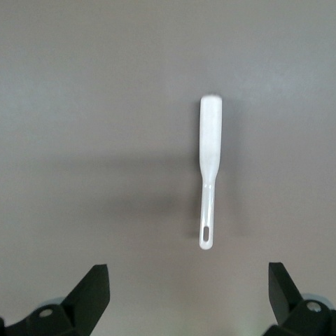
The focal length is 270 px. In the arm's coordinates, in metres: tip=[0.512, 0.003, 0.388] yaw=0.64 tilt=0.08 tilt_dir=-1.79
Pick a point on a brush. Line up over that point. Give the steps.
Brush: pixel (208, 161)
Going straight down, the gripper lands at: (211, 169)
Gap right in the picture ≈ -0.004 m
Gap up in the picture ≈ 0.015 m
Picture right, in the arm's axes = (cos(yaw), sin(yaw)) = (cos(0.64), sin(0.64)) = (0.802, 0.597)
Picture up, in the arm's axes = (-sin(yaw), cos(yaw)) = (-0.597, 0.802)
Move = gap right × picture right + gap up × picture up = -0.004 × (0.802, 0.597) + 0.015 × (-0.597, 0.802) = (-0.012, 0.010) m
Target = tip + move = (0.512, 0.003) + (-0.012, 0.010) = (0.500, 0.013) m
Distance to move = √((-0.012)² + 0.010²) = 0.016 m
Lined up to begin with (within 0.02 m)? 0.016 < 0.02, so yes
